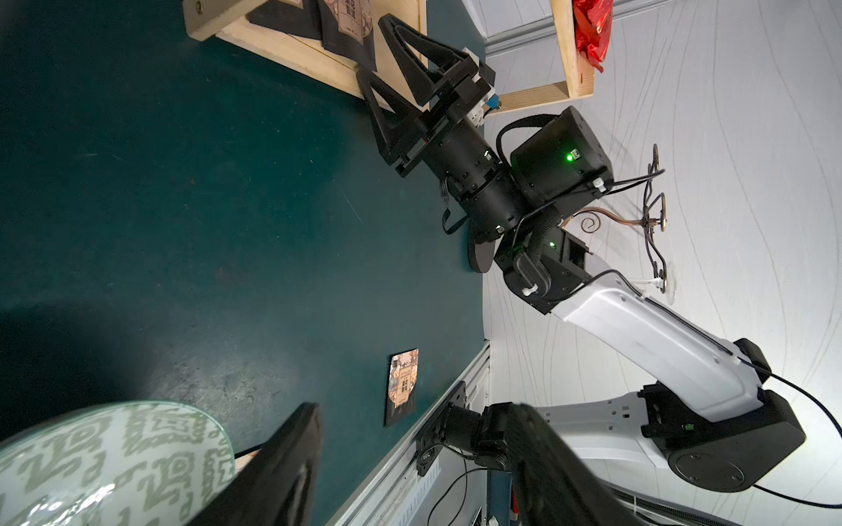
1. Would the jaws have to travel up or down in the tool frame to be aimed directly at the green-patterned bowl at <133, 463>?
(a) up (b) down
(b)
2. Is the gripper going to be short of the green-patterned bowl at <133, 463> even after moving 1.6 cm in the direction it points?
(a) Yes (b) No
(a)
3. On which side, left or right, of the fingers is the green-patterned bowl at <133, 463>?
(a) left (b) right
(a)
